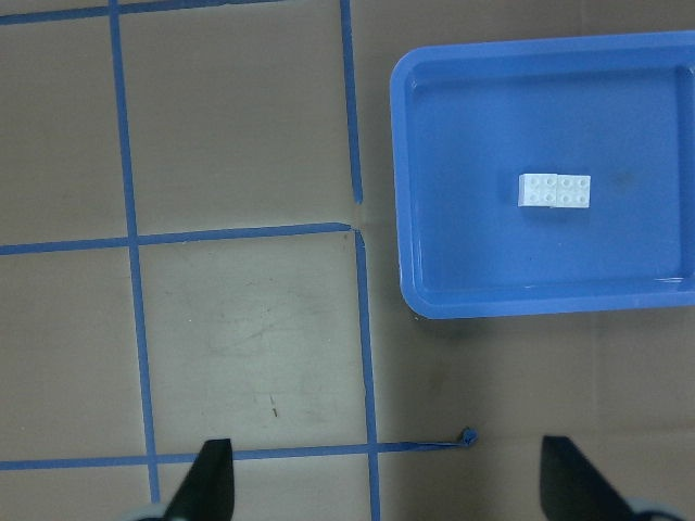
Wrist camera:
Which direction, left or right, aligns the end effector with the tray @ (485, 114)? Right.
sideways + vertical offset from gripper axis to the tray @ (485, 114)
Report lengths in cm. Go 12.3 centimeters to the right and 16.8 centimeters up.
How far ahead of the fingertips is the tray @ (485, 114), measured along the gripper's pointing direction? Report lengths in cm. It's 37.8 centimeters.
